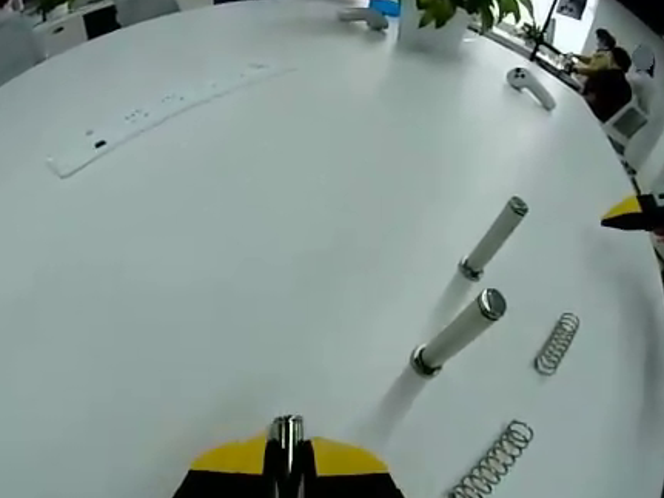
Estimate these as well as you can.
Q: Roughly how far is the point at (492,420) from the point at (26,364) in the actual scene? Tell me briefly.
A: The distance is about 24.1 centimeters.
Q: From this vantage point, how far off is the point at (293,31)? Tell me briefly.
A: About 51.9 centimeters.
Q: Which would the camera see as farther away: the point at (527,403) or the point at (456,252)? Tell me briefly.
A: It would be the point at (456,252).
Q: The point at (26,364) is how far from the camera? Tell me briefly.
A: Roughly 10.2 centimeters from the viewpoint.
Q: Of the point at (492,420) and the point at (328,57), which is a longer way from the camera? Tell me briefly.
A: It would be the point at (328,57).
